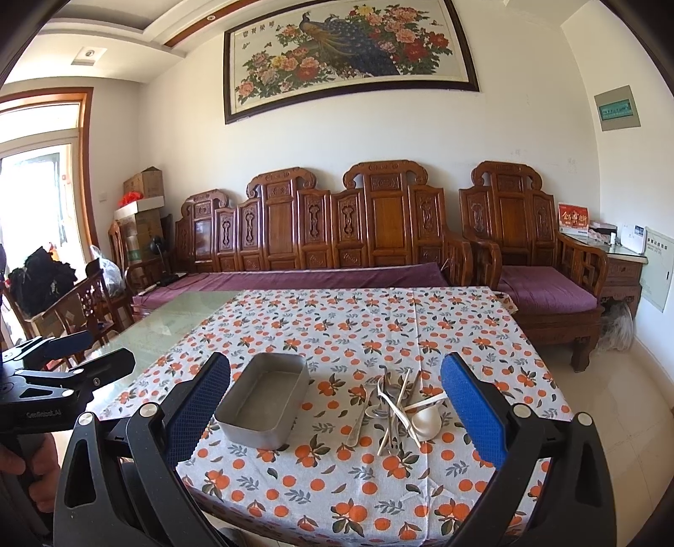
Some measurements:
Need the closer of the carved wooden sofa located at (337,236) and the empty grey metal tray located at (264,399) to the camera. empty grey metal tray
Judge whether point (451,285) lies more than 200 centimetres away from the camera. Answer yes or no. No.
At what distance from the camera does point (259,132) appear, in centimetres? 157.6
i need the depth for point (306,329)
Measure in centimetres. 72.3
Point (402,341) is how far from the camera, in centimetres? 61.4
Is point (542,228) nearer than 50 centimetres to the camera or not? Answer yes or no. No.
